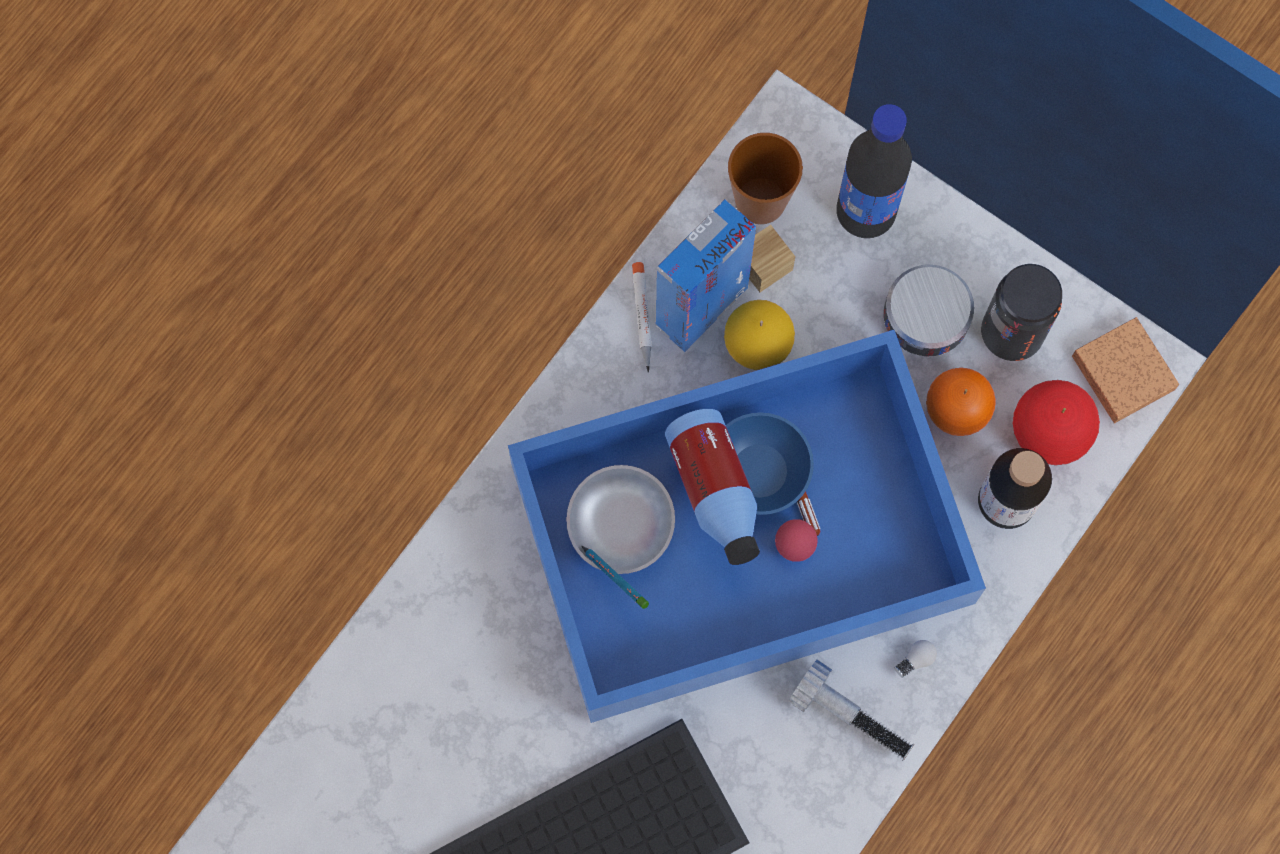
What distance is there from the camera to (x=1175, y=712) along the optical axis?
3.19m

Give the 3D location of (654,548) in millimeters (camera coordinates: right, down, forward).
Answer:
(14, 114, 2287)

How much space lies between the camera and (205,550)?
10.666ft

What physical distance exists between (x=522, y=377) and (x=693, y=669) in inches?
45.47

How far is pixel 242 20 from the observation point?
3453mm

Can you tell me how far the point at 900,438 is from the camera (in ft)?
7.70

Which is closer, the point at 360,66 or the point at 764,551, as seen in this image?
the point at 764,551

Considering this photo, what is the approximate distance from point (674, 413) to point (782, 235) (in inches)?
9.10

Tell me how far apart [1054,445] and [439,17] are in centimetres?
147.6

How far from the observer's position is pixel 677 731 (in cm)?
226.2

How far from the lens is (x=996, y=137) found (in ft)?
9.16

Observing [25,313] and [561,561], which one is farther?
[25,313]

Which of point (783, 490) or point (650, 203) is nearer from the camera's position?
point (783, 490)

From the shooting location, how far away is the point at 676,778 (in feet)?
7.38

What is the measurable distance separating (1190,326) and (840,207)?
2.271 feet

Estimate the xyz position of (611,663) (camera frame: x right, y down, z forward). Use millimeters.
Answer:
(-27, 222, 2289)

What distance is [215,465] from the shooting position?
3.28m
